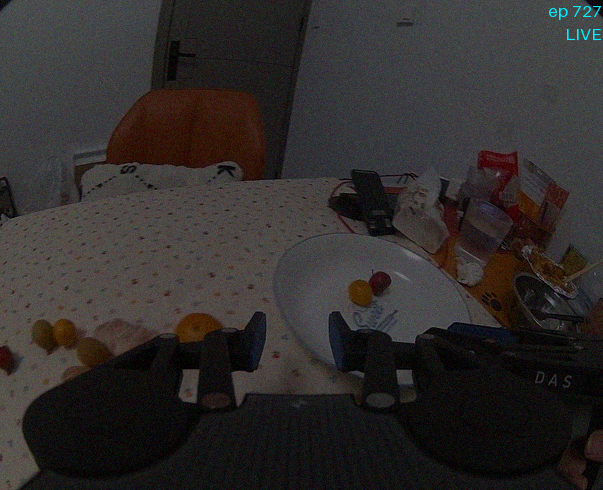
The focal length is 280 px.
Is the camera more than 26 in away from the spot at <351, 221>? No
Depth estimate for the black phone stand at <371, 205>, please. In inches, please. ~17.3 in
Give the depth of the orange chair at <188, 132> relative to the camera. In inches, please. ~28.0 in
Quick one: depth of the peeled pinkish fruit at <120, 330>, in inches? ~7.7 in
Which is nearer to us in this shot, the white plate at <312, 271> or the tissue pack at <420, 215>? The white plate
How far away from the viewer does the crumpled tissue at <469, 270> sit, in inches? ~14.4 in
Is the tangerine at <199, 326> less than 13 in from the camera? Yes
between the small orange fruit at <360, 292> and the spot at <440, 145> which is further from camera The spot at <440, 145>
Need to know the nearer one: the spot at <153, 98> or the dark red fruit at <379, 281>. The dark red fruit at <379, 281>
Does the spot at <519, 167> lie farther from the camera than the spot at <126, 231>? Yes
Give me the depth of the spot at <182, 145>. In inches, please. ~28.4 in
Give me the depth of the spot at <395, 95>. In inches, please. ~37.4 in
